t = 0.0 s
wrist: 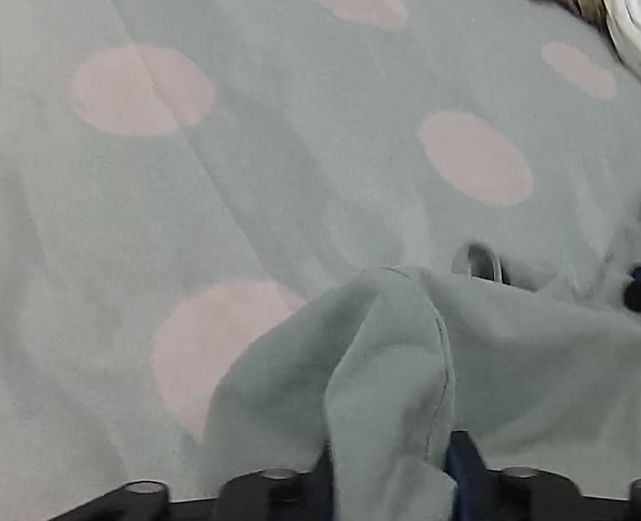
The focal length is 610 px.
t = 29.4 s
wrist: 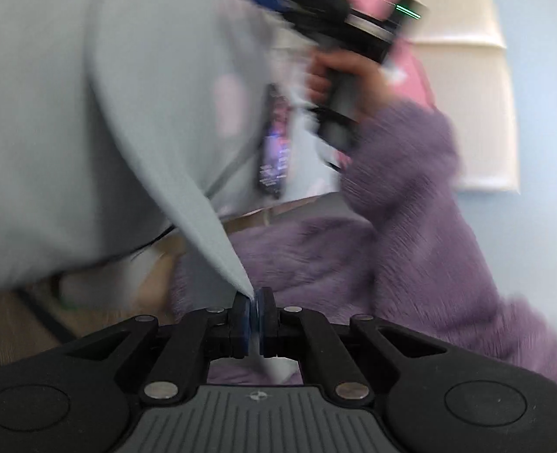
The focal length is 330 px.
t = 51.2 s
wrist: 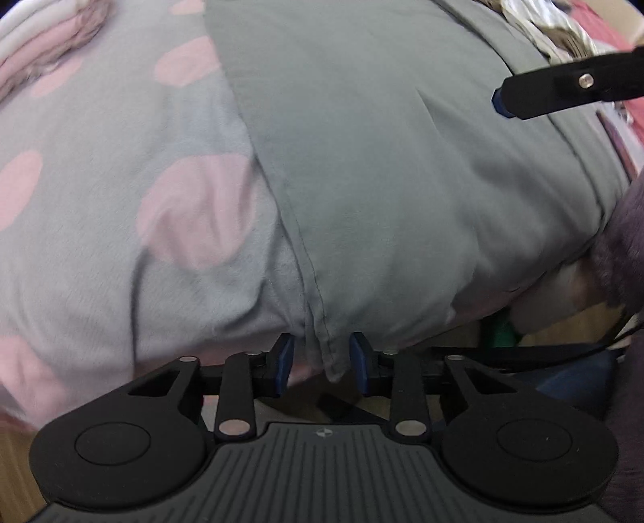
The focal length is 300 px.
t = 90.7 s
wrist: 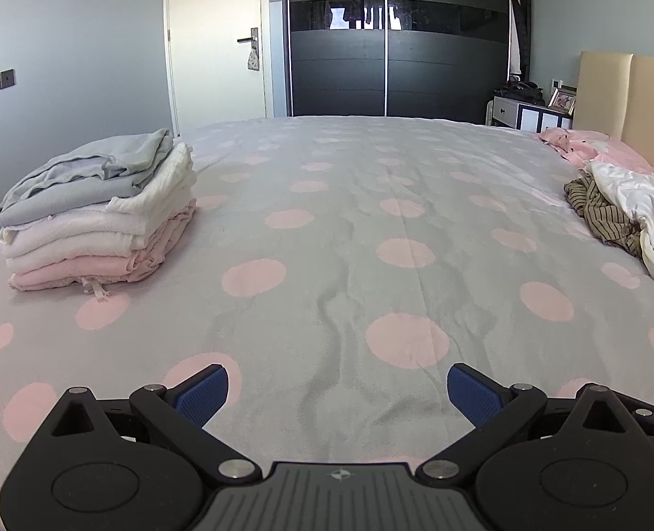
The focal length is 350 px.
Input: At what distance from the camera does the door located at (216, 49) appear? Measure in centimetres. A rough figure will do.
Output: Somewhere near 219 centimeters.
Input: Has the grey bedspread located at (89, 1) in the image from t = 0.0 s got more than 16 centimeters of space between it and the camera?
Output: yes
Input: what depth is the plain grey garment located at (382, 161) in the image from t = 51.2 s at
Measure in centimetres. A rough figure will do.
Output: Somewhere near 17 centimeters.
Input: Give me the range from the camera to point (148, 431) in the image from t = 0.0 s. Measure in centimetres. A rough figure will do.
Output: The depth is 19 centimeters.
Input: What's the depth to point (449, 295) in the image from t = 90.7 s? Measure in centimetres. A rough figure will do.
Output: I'd say 35 centimeters.
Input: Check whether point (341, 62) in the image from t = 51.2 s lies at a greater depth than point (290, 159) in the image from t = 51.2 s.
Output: yes
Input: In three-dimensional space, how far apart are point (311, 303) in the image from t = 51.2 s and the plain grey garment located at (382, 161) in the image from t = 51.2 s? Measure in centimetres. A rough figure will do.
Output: The distance is about 9 centimeters.
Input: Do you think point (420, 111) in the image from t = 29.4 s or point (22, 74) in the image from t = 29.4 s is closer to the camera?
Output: It's point (22, 74) in the image from t = 29.4 s.
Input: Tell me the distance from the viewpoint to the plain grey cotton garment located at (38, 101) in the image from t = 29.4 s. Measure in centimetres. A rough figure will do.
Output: Approximately 14 centimeters.
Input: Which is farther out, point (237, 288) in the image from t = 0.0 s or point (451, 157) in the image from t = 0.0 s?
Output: Point (451, 157) in the image from t = 0.0 s is farther.
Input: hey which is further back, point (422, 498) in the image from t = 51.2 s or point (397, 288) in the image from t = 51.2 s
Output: That's point (397, 288) in the image from t = 51.2 s.
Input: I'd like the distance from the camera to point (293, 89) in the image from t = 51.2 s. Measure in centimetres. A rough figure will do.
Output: I'd estimate 18 centimeters.
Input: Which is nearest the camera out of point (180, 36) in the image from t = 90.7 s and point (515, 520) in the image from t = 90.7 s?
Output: Point (515, 520) in the image from t = 90.7 s, I think.
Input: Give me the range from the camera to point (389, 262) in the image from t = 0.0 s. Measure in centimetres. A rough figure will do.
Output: It's about 26 centimeters away.
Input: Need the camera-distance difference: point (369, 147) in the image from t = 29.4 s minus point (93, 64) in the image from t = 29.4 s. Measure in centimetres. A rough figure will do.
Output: 14 centimeters farther.
